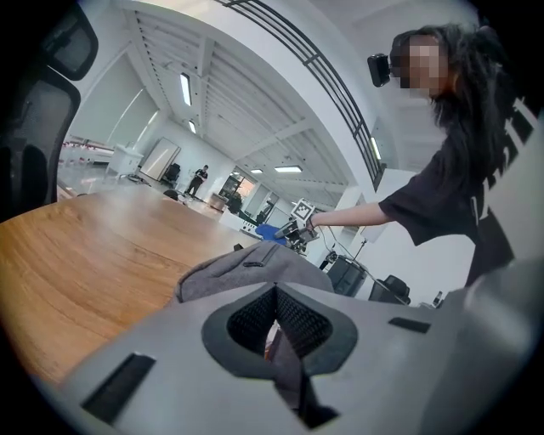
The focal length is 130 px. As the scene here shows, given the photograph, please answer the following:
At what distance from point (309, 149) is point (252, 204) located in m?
3.164

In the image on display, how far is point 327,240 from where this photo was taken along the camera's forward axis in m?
2.352

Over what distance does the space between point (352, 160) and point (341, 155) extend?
303 mm

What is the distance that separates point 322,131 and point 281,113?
885 mm

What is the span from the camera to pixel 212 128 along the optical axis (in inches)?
142.74

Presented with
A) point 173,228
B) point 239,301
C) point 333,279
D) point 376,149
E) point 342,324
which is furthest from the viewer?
point 376,149

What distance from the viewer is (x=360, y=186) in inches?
89.62

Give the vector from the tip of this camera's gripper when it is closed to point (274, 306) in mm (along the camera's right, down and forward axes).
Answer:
(-7, 20, -15)

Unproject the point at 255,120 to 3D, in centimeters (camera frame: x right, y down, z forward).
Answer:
(-41.6, -217.4, 241.9)

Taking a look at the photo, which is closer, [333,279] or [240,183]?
[333,279]

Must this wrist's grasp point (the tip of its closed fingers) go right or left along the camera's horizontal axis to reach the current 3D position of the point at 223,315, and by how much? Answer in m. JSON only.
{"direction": "left", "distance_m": 0.034}

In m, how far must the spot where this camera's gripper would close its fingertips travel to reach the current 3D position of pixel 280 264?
0.159

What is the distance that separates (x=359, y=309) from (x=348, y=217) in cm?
45.6

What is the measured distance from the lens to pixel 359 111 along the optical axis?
187.8 cm

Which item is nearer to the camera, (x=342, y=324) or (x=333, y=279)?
(x=342, y=324)

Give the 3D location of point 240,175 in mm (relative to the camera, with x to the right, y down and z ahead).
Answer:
(-1349, -1745, 4972)

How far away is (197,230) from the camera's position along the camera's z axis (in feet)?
1.701

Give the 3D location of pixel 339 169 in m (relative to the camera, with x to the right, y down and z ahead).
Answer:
(1.419, -1.065, 2.519)

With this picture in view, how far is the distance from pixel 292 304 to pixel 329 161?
9.731 ft

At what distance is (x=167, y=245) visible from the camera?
11.77 inches

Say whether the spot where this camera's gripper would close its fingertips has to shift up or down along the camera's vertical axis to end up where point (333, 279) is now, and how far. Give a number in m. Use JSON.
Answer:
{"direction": "down", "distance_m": 0.978}

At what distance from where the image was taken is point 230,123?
9.606 ft

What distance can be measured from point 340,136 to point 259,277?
231.8 centimetres

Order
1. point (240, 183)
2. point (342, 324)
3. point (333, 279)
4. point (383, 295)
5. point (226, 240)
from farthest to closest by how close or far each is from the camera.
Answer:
point (240, 183), point (333, 279), point (383, 295), point (226, 240), point (342, 324)

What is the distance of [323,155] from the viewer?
2.422 m

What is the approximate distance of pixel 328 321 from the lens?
5.0cm

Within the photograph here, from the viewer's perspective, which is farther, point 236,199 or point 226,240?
point 236,199
